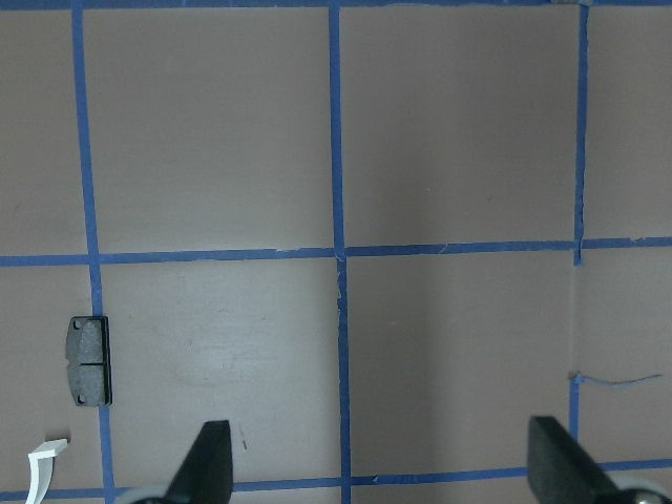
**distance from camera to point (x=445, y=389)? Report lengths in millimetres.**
Approximately 503 millimetres.

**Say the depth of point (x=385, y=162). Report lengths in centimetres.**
Its depth is about 47.8 centimetres.

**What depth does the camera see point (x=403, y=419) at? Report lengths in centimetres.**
50.3 centimetres from the camera.

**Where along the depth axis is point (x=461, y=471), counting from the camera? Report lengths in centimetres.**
Maybe 51.2 centimetres.

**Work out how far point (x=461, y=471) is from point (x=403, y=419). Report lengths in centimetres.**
Best guess: 8.5 centimetres.

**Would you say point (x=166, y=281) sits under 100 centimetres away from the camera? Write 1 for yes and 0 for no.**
1

